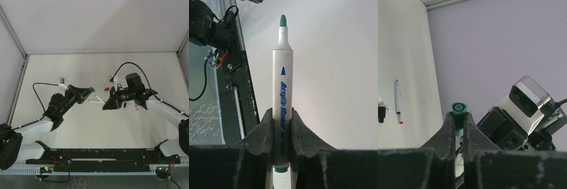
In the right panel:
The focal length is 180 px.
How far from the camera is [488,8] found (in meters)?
0.799

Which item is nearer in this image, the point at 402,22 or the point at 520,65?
the point at 402,22

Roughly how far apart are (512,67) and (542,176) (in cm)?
78.6

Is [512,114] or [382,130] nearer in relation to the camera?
[512,114]

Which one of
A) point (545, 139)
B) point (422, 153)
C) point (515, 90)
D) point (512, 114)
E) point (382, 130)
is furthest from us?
point (382, 130)

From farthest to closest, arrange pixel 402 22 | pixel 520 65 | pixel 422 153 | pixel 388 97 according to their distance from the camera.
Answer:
1. pixel 520 65
2. pixel 402 22
3. pixel 388 97
4. pixel 422 153

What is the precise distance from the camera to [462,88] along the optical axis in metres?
0.811

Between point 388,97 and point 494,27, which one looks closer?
point 388,97

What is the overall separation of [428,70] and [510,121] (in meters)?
0.513

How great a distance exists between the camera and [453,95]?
0.816 m

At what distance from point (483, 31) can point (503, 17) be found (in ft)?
0.339

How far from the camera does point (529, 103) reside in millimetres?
219

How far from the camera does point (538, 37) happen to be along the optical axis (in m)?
0.778

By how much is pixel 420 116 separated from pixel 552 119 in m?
0.392

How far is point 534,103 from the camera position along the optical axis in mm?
210

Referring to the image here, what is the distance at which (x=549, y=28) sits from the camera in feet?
2.536

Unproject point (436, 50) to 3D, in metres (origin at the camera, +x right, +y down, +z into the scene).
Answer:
(-0.169, -0.207, 0.824)

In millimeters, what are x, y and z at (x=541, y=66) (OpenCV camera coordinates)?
(292, -118, 776)

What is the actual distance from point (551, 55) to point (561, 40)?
2.94 inches

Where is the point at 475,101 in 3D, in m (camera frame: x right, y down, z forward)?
(0.012, 0.032, 0.806)

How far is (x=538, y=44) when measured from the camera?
2.550 ft

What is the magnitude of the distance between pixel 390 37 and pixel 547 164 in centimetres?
50.1

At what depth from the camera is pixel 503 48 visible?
0.793 m
